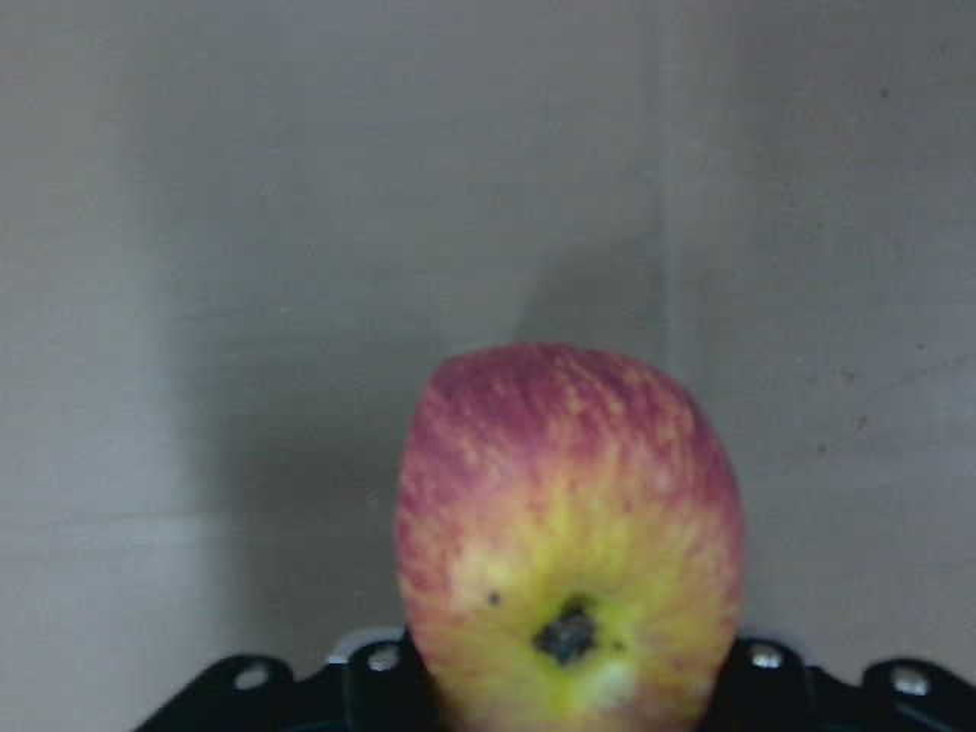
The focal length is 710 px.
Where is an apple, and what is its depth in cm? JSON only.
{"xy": [571, 555], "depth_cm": 10.3}
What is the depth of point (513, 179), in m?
0.194
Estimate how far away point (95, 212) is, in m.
0.196
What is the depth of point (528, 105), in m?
0.190
